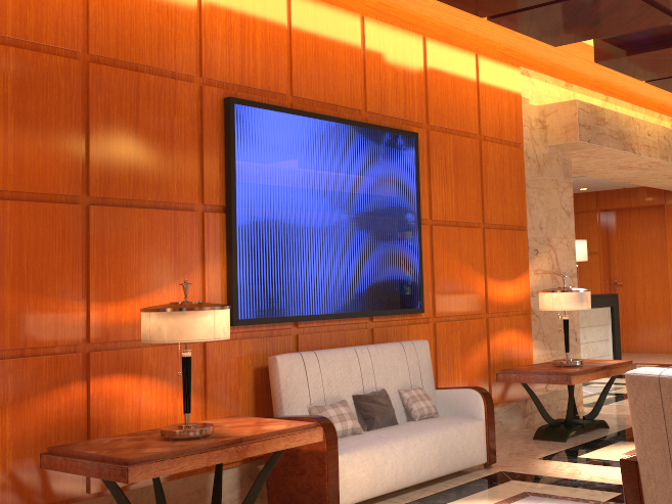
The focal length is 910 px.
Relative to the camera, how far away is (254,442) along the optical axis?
15.4ft

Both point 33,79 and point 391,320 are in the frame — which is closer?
point 33,79

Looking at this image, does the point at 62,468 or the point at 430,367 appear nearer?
the point at 62,468

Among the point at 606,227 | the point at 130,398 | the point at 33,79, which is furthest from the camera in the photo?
the point at 606,227

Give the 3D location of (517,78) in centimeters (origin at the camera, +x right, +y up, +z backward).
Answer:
(175, 168, -861)

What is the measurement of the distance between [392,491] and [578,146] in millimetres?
4814

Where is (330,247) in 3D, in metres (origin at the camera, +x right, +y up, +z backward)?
(-0.03, 0.03, -6.43)

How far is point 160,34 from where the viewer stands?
547 cm

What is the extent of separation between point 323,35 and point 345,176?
1042 millimetres

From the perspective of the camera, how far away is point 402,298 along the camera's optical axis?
23.0 feet

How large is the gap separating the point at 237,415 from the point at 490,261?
3173mm

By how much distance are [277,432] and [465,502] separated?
4.83 feet

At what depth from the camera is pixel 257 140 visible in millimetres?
5956

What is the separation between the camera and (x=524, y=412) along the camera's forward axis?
846 cm

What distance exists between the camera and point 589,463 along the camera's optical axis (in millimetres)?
6638

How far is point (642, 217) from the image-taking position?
16425 millimetres

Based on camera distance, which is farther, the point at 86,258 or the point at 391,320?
the point at 391,320

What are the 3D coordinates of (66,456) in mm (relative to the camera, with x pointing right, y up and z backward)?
(-1288, -980, -4516)

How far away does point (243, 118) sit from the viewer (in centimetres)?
588

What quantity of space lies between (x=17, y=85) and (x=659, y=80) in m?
6.18

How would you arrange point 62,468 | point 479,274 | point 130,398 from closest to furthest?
point 62,468, point 130,398, point 479,274

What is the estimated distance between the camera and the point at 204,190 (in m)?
5.68

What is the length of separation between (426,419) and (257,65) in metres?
2.71
